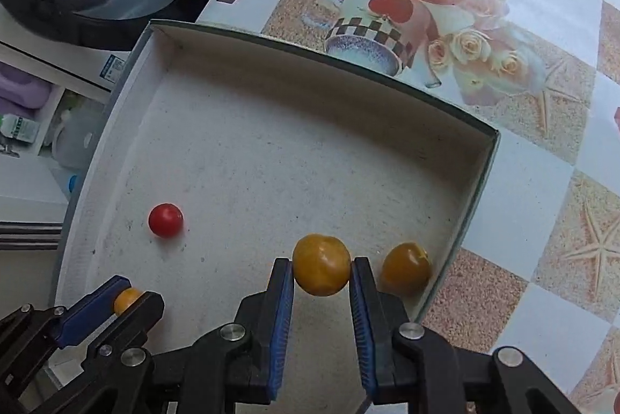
- So in this shot, is the shallow white foam tray near (272, 142) right or left of the red tomato near (165, 220)?
A. left B. right
- B.
- The red tomato near (165, 220) is fixed. To meet it, should the similar tan round fruit near (320, 259) go farther from the camera or closer to the camera? Choose one of those two.
A. closer B. farther
- B.
- Does the similar tan round fruit near (320, 259) appear to the left or to the right of the red tomato near (165, 220) in the frame?
A. left B. right
- B.
- In this photo, which way must the similar tan round fruit near (320, 259) travel vertically to reach the shallow white foam tray near (272, 142): up or down?
A. up B. down
- A.
